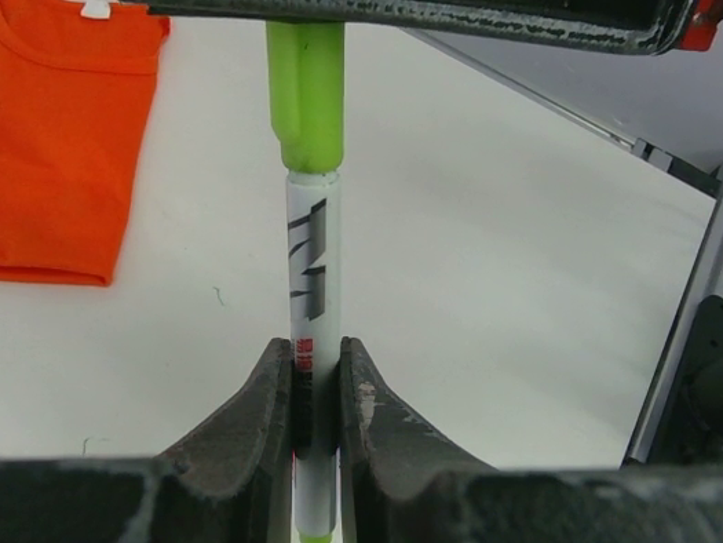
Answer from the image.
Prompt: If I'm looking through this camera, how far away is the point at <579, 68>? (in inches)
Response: 25.7

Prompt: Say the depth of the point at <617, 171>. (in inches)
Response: 22.9

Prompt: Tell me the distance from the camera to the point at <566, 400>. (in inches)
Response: 17.6

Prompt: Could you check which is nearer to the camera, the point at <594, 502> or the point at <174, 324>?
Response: point at <594, 502>

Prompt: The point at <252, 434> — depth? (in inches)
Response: 3.4

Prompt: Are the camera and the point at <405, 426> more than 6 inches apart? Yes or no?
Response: no

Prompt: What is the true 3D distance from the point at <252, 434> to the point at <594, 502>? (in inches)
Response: 2.4

